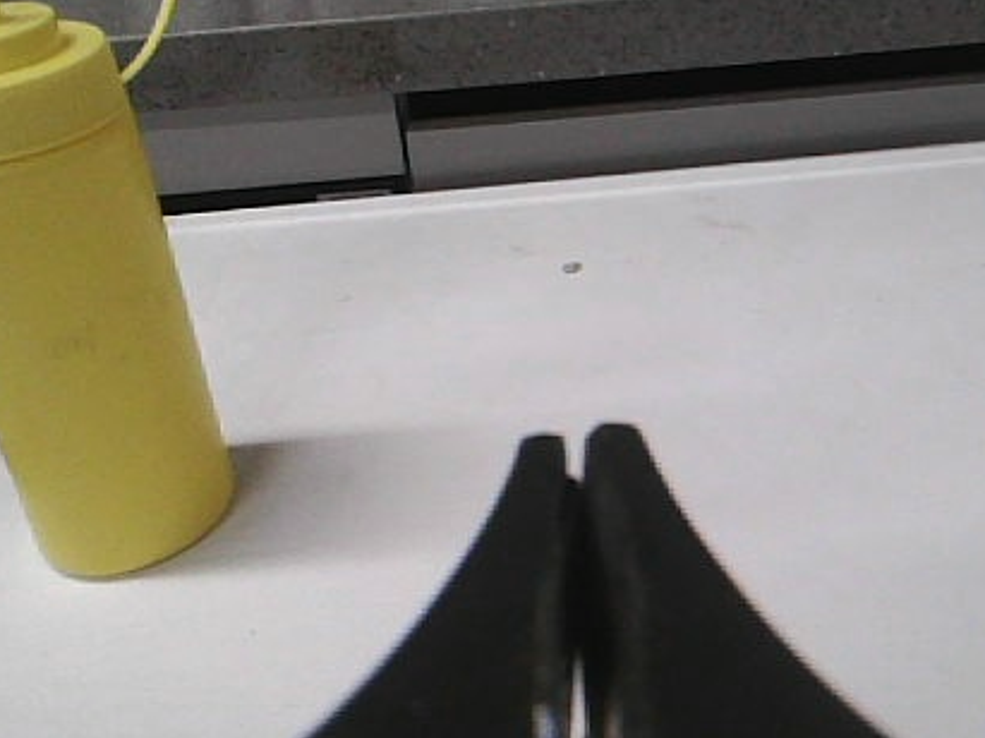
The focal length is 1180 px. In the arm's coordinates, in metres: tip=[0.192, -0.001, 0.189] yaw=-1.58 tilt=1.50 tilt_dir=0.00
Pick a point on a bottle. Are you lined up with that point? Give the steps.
Bottle: at (5, 118)
Where the gripper would land if lowered straight down: below the image
Error right in the image ≈ -0.154 m
Error up in the image ≈ 0.190 m
Image right, in the arm's axes = (cos(yaw), sin(yaw)) = (cos(-1.58), sin(-1.58)) = (-0.009, -1.000)
Image up, in the arm's axes = (-sin(yaw), cos(yaw)) = (1.000, -0.009)
Move = error right × image right + error up × image up = -0.154 × (-0.009, -1.000) + 0.190 × (1.000, -0.009) = (0.191, 0.152) m
New position = tip + move = (0.192, -0.001) + (0.191, 0.152) = (0.383, 0.151) m
Distance to move = √(0.191² + 0.152²) = 0.244 m
Lined up (within 0.02 m)? 0.244 ≥ 0.02, so no
